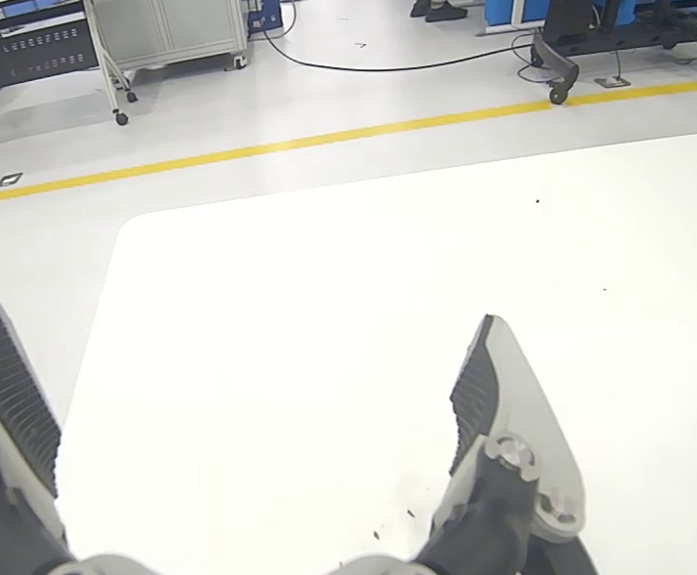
the camera and point 51,219 less than 30 in apart?
Answer: no
Can you tell me which is farther away, point 398,458 or point 225,552?
Answer: point 398,458
Assess if point 430,207 is at a larger distance from the camera than point 150,340.
Answer: yes
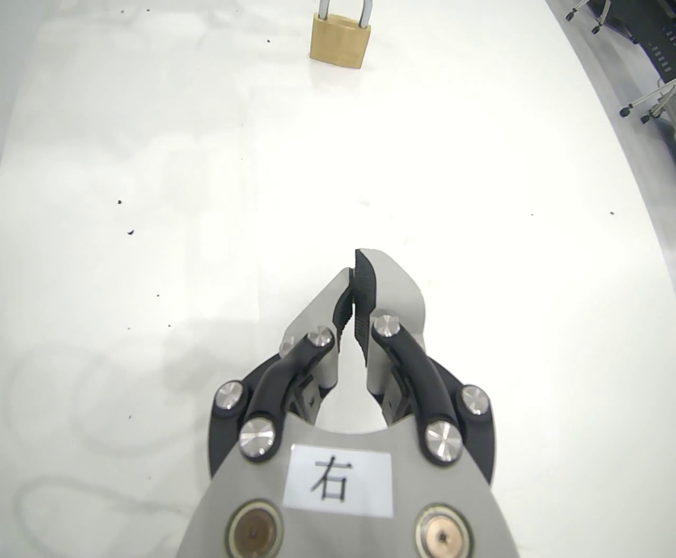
the camera and point 343,236 less than 3.6 in apart?
Answer: no
Can you tell me which is farther away, point 292,45 or point 514,90?
Answer: point 514,90
Assess if point 143,329 is at a larger distance from the camera than point 396,142.
Answer: no
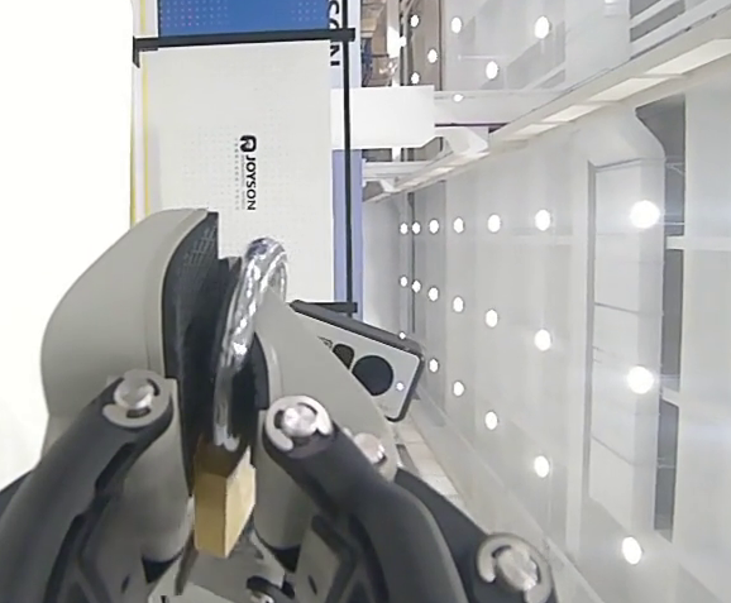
the camera and point 700,53 less than 100 in apart?
Answer: no
Can you tell me which is farther away, point 586,590 or point 310,271?
Answer: point 586,590
Assess if point 498,344 is at a larger distance from the camera than point 617,152.
Answer: yes
